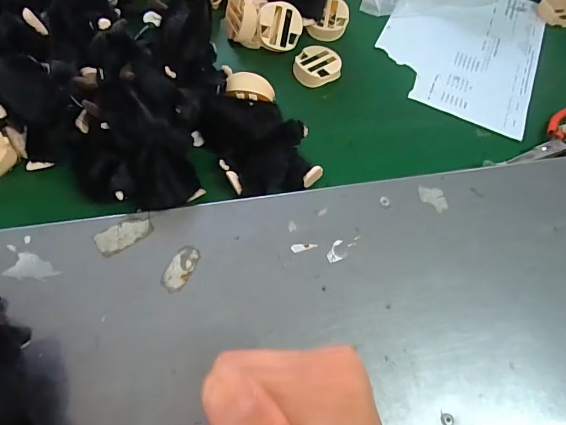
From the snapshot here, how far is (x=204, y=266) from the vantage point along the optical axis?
0.344m

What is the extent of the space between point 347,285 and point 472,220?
0.142 meters

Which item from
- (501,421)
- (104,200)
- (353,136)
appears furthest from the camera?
(353,136)

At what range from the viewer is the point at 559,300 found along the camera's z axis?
0.349m

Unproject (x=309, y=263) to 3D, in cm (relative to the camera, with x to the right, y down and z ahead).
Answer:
(2.4, 4.6, 35.2)

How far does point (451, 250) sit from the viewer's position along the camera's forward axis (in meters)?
0.365

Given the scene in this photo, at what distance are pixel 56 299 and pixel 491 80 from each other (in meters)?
0.552

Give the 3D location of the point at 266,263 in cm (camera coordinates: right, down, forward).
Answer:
(-1.5, 4.5, 35.0)

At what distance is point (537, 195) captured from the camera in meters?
0.405

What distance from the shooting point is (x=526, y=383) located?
316 mm

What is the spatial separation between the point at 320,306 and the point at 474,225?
172 millimetres

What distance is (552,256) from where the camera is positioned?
0.367 m

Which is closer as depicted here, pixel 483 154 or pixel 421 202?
pixel 421 202

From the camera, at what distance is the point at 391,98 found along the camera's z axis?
48.5 cm

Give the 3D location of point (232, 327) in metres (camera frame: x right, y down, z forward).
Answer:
(-0.041, 0.094, 0.320)

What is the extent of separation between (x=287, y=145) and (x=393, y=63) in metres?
0.216

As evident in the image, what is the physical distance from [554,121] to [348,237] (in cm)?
31.8

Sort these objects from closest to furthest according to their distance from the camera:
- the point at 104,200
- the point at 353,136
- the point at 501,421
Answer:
the point at 501,421 → the point at 104,200 → the point at 353,136

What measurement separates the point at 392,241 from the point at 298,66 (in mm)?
243

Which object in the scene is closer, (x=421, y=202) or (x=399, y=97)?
(x=421, y=202)

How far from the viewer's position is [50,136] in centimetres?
38.8

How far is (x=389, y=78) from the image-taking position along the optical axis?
1.647 feet
